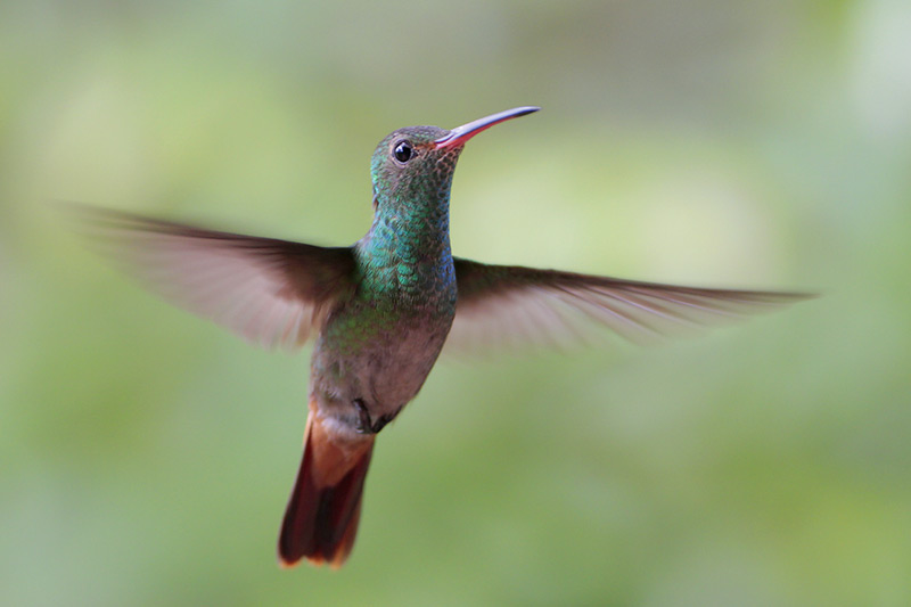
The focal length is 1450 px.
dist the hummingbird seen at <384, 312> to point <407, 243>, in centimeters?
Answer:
1.3cm
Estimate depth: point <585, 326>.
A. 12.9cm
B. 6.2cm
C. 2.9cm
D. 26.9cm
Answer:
D
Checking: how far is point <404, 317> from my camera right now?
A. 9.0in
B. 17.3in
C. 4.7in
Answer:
A
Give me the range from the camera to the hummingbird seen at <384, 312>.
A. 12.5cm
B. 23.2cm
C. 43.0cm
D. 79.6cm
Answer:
B
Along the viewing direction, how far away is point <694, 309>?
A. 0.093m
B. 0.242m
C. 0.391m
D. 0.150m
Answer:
B
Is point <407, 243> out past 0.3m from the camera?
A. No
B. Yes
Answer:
A
